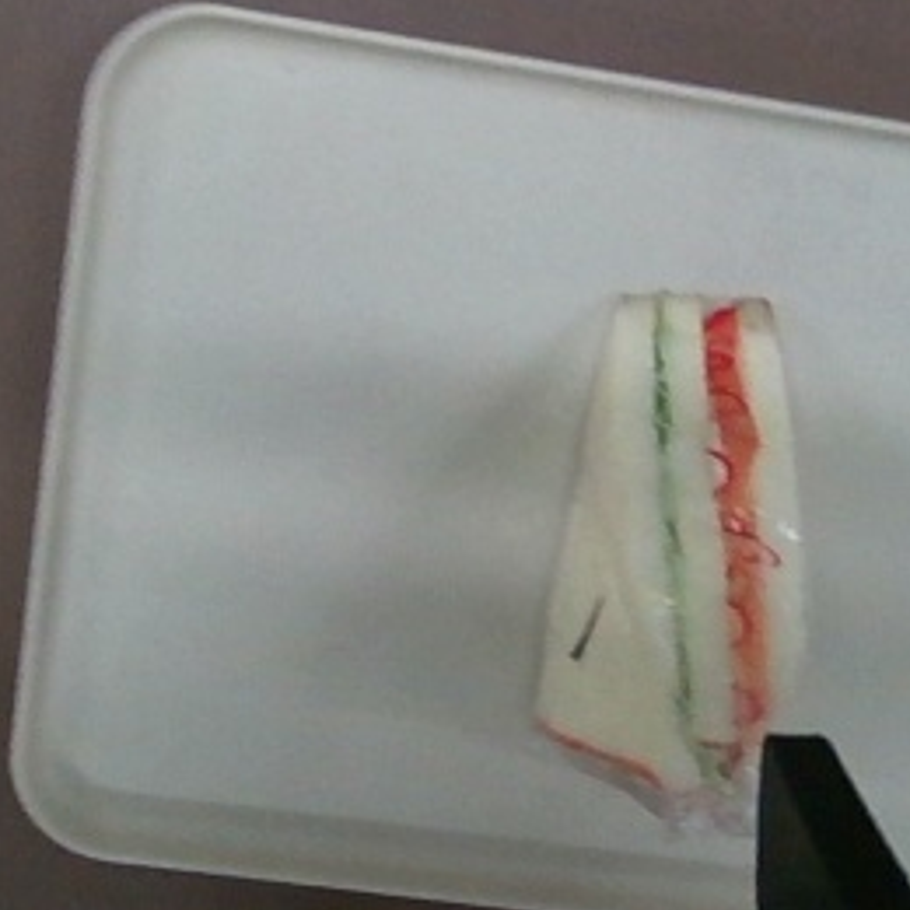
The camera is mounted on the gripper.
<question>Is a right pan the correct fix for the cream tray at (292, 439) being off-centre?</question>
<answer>no</answer>
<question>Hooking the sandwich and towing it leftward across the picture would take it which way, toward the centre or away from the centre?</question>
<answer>toward the centre</answer>
